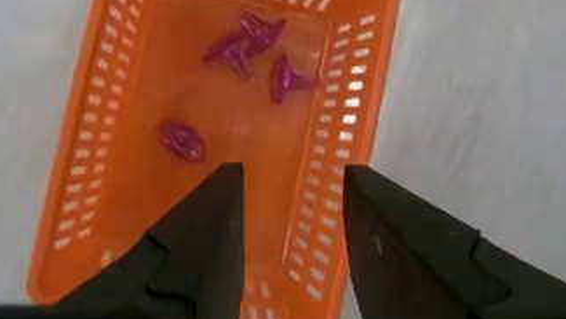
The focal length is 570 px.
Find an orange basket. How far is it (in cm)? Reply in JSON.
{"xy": [101, 121], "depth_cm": 23.5}
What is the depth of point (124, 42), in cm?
24.3
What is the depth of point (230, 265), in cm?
7.7
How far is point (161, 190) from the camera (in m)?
0.259
